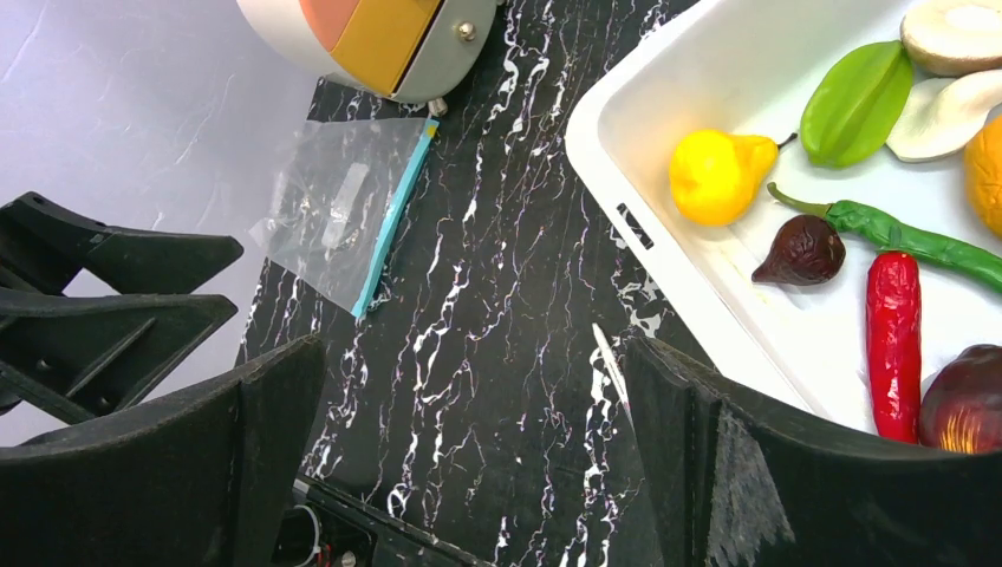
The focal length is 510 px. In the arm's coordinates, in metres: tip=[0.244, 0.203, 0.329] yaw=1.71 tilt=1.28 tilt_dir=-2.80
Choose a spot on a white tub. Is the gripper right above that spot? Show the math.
White tub: pixel (724, 73)
Going straight down, the gripper lands at: (710, 419)
Error right in the image ≈ 0.063 m
Error up in the image ≈ 0.235 m
Image right, in the arm's axes = (cos(yaw), sin(yaw)) = (cos(1.71), sin(1.71)) = (-0.139, 0.990)
Image up, in the arm's axes = (-sin(yaw), cos(yaw)) = (-0.990, -0.139)
Move = error right × image right + error up × image up = 0.063 × (-0.139, 0.990) + 0.235 × (-0.990, -0.139) = (-0.241, 0.030) m
Target = tip + move = (0.244, 0.203) + (-0.241, 0.030) = (0.003, 0.233) m
Distance to move = √((-0.241)² + 0.030²) = 0.243 m
Lined up (within 0.02 m)? 0.243 ≥ 0.02, so no
